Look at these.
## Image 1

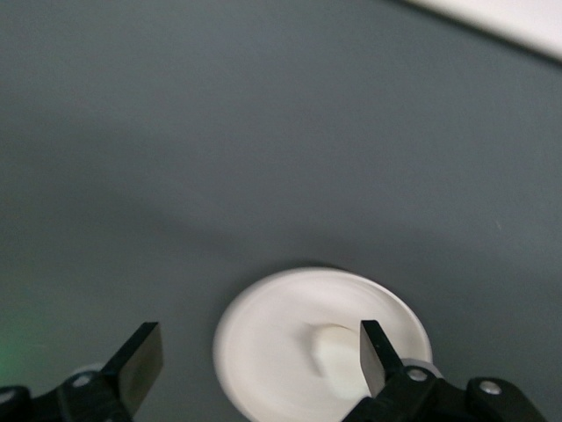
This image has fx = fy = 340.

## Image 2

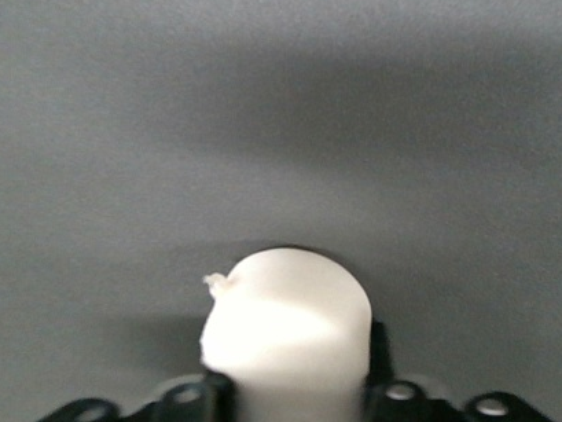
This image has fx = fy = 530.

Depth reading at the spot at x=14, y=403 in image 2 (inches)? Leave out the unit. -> 7.3
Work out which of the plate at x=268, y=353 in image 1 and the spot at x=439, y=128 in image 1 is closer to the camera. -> spot at x=439, y=128 in image 1
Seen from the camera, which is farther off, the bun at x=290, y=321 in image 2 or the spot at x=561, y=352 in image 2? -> spot at x=561, y=352 in image 2
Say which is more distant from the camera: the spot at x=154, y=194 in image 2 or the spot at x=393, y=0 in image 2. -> spot at x=154, y=194 in image 2
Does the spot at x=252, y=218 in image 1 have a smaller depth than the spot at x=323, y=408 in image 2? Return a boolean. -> False
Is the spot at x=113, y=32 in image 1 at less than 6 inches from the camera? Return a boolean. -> False
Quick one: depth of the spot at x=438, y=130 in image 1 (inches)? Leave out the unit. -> 10.9
